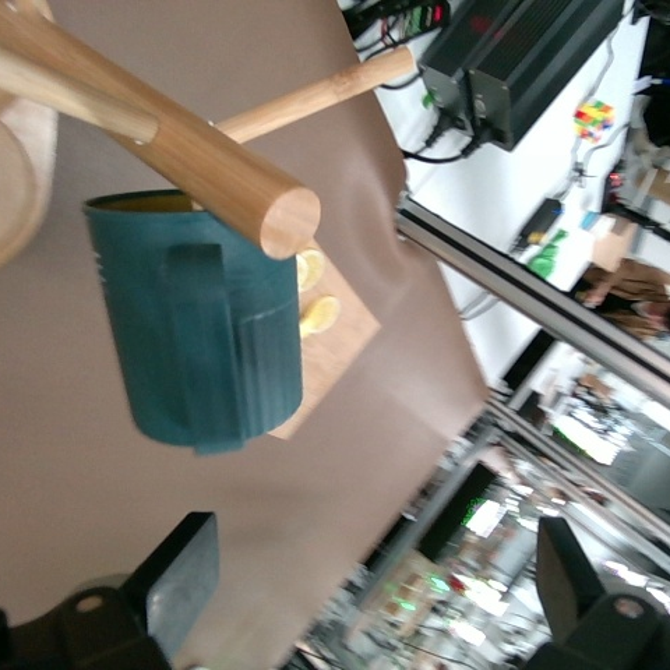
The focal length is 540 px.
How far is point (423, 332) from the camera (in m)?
1.10
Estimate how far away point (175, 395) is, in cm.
19.7
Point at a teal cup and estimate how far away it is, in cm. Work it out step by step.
Location: (203, 306)
Edges: (114, 335), (296, 294)
Size in the image = √((296 - 114)² + (335 - 294)²) = 187 px
Physical size ≈ 6.7 cm
Distance from the camera = focal length · physical size / size in the image = 540 · 6.7 / 187 = 19.3 cm
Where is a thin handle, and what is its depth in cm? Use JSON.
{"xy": [360, 77], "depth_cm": 19.9}
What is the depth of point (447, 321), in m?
1.16
